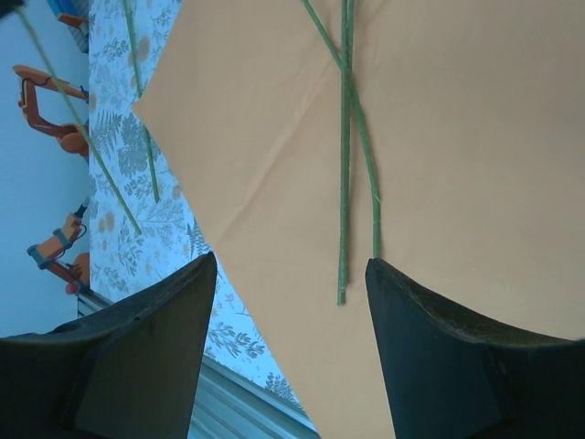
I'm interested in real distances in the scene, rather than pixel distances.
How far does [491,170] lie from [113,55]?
639 millimetres

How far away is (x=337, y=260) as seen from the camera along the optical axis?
324 mm

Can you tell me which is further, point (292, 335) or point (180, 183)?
point (180, 183)

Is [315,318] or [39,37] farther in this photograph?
[39,37]

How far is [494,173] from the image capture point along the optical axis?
0.781ft

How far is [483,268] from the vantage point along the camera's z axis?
0.803 ft

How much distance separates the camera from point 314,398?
347mm

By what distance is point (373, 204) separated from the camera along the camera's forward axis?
29.6 cm

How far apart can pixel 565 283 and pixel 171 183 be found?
456mm

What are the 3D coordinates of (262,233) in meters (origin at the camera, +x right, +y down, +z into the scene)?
(-0.034, 0.017, 0.386)

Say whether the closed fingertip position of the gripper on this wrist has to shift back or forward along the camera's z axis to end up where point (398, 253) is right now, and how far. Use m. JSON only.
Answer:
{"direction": "forward", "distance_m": 0.136}

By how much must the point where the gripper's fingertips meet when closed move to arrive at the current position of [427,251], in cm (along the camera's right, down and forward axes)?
(10.2, 0.6, 12.1)

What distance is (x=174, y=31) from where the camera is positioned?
1.611 feet

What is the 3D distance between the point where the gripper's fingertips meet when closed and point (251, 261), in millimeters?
256

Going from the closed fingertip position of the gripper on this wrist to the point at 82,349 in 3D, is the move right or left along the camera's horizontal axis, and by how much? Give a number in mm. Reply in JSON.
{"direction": "left", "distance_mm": 32}

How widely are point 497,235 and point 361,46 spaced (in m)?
0.186

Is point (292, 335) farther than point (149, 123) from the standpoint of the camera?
No

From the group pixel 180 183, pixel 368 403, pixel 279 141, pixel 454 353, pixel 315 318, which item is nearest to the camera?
pixel 454 353

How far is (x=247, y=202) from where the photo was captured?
0.401 m

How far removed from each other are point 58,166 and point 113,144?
0.194m

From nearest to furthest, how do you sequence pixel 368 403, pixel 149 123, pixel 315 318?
pixel 368 403, pixel 315 318, pixel 149 123

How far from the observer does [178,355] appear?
0.102 m

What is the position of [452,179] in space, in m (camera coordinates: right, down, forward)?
(0.113, -0.027, 0.256)

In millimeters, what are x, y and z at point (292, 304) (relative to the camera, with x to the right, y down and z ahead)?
(-2, 87, 362)

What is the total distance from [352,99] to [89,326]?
0.278 meters

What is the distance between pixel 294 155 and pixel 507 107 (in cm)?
18.4

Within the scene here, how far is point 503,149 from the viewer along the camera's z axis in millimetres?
234
